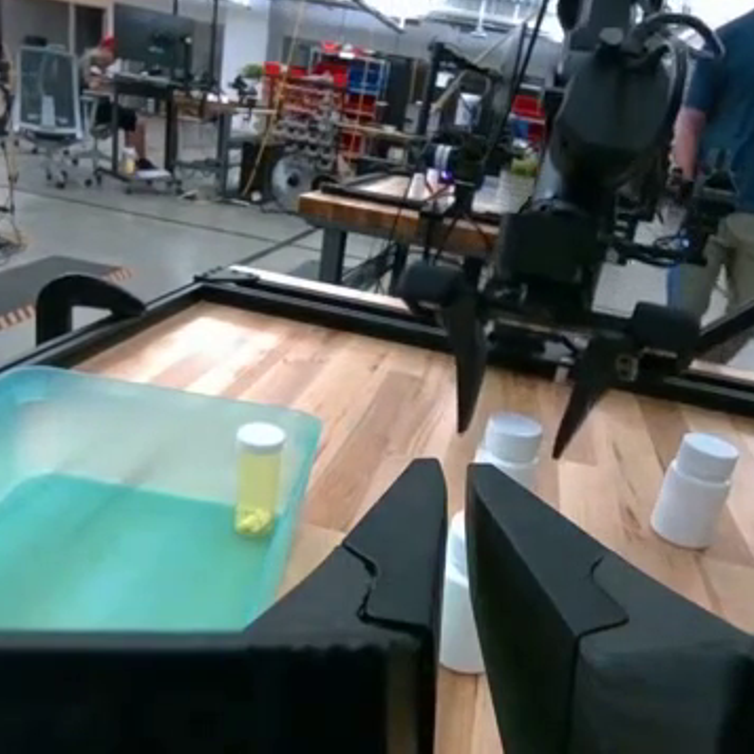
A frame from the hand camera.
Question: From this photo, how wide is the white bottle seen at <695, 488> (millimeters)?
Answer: 42 millimeters

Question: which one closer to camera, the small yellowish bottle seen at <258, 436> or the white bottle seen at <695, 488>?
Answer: The small yellowish bottle

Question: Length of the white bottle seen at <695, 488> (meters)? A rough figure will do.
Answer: 0.08 meters

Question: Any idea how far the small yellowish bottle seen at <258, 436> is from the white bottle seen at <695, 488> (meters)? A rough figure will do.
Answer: 0.29 meters

